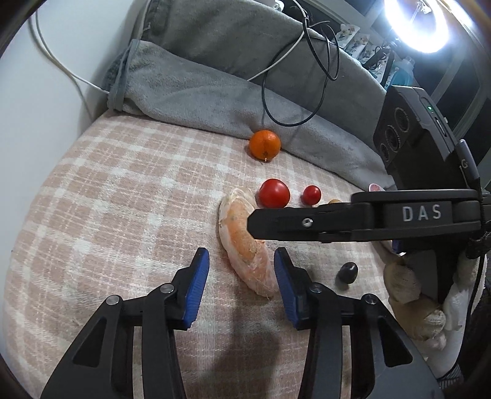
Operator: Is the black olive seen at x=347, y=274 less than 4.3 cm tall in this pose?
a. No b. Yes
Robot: b.
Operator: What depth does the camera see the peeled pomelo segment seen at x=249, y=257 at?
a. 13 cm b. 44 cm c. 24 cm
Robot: a.
